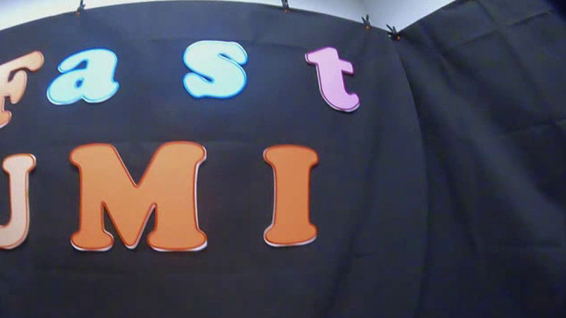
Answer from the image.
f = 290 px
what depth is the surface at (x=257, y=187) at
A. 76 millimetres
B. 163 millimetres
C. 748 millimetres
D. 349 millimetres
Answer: C.
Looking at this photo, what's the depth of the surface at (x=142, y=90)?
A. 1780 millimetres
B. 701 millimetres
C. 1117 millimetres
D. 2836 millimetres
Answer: B.
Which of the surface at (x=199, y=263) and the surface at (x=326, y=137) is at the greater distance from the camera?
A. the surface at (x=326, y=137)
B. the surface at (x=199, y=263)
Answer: A.
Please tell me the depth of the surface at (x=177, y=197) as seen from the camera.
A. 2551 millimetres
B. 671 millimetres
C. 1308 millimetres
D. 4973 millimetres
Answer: B.
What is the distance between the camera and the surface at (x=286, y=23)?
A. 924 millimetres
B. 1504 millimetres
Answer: A.
